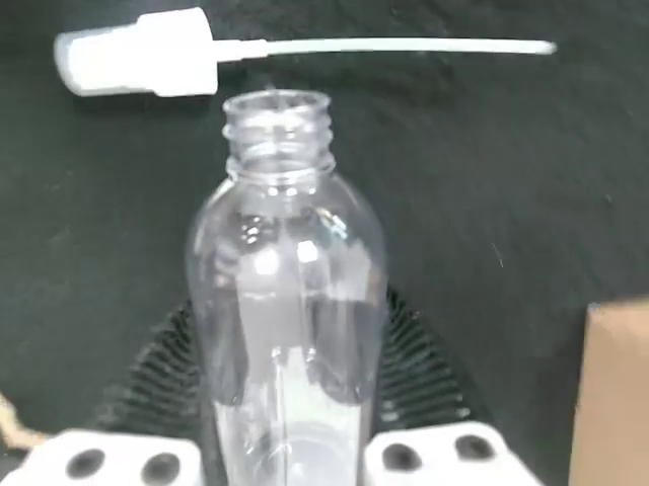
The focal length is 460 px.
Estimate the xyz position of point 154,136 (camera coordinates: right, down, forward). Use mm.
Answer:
(-56, -34, 157)

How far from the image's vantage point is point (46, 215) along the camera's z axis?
16.2 cm

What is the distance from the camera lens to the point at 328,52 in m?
0.154

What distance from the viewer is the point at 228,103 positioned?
0.510 ft

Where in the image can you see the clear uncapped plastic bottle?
(288, 253)

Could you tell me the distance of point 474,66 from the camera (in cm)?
16.0

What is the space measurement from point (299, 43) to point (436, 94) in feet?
0.165

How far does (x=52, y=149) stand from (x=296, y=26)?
0.301 feet

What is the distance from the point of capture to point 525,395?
201 mm

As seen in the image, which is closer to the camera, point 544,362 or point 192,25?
point 192,25

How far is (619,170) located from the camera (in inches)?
6.92

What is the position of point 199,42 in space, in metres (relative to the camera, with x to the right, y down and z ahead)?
(-0.038, -0.062, 0.147)

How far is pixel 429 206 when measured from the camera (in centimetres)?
17.3

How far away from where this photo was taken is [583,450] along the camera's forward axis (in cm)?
20.1

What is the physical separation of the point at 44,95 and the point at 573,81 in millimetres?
181

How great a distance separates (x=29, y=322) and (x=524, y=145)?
7.67 inches
